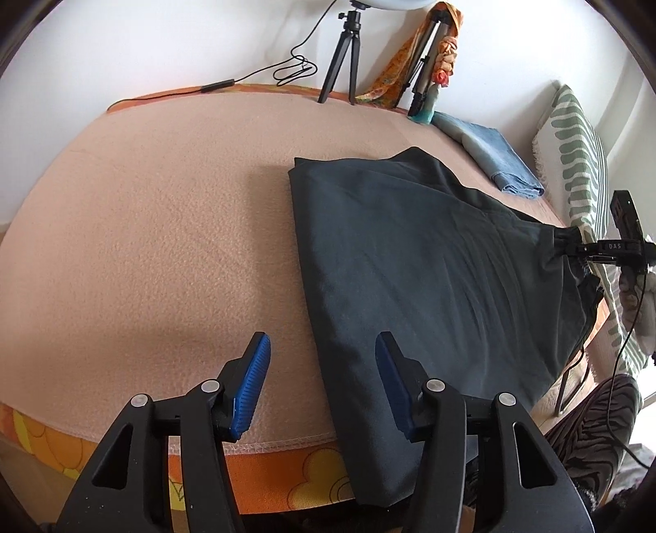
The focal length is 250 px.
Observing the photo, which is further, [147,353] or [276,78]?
[276,78]

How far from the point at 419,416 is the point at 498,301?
6.79 inches

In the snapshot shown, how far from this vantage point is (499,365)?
14.9 cm

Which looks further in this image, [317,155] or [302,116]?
[302,116]

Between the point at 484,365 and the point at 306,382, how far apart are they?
12.6cm

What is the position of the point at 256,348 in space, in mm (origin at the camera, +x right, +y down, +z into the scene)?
(-29, 32, 101)

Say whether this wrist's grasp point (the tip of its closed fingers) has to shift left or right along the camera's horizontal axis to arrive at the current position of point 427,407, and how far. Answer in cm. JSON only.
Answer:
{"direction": "right", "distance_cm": 3.3}

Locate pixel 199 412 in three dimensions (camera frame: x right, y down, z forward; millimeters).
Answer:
(-37, 42, 61)

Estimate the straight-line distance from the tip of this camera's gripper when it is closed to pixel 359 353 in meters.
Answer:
0.021

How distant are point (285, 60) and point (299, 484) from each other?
642 mm

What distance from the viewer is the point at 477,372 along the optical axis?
0.141 m

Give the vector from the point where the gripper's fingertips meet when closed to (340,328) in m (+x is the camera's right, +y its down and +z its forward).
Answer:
(0.010, -0.004, 0.008)

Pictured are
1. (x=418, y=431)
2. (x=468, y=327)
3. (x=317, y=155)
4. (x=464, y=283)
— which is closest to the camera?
(x=418, y=431)

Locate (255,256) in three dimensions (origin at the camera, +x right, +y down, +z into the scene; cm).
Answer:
(-4.9, -1.2, 17.7)

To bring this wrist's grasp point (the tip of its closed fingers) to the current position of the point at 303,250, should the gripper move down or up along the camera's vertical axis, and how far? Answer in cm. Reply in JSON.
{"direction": "up", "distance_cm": 5.0}

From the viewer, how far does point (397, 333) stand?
0.145 m

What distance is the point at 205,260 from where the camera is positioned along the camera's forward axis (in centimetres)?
16.6

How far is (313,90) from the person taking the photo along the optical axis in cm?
44.1

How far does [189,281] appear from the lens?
0.507 feet

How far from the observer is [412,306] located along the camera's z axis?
0.524 ft

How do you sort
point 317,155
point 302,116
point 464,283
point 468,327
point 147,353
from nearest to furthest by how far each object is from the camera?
point 147,353, point 468,327, point 464,283, point 317,155, point 302,116

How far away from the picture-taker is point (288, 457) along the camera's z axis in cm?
10.4

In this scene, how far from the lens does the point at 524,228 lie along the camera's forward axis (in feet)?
0.828

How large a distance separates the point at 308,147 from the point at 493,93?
2.211 ft

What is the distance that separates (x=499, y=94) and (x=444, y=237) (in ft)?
2.324

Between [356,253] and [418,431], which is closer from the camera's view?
[418,431]

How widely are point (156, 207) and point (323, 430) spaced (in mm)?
218
